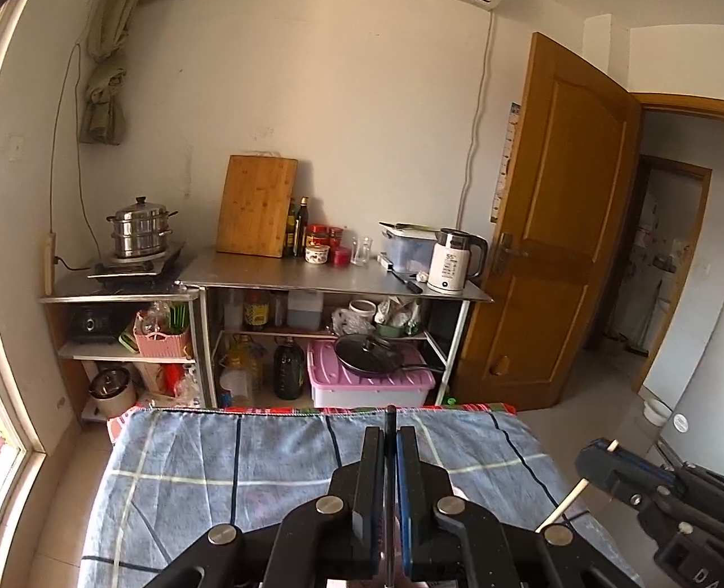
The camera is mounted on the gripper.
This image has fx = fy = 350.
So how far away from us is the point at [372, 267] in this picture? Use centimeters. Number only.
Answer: 152.9
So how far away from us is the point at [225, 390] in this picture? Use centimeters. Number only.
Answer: 143.4
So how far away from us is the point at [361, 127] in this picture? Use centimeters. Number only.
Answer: 145.4
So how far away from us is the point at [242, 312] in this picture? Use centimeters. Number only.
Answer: 149.5
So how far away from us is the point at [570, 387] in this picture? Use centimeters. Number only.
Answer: 213.4
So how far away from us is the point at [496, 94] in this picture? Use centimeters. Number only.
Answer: 147.7
